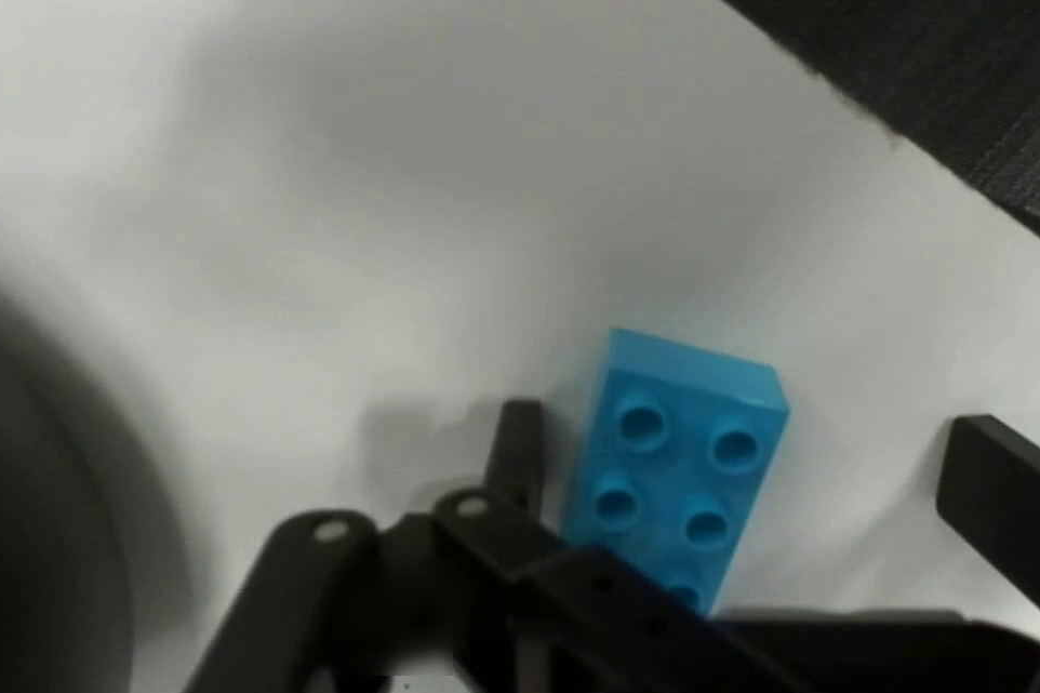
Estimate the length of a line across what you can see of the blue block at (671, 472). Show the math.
Actual size ≈ 3.0 cm
Edges: (580, 447), (757, 496)
Size in the image = √((757 − 580)² + (496 − 447)²) = 184 px
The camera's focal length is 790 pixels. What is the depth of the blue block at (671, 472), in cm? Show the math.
Distance = focal length × actual size / size in the image = 790 × 3.0 / 184 = 12.9 cm
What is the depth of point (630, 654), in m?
0.081
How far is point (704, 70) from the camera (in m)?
0.123
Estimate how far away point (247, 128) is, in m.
0.133
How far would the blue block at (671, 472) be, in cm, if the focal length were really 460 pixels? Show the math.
Distance = focal length × actual size / size in the image = 460 × 3.0 / 184 = 7.5 cm
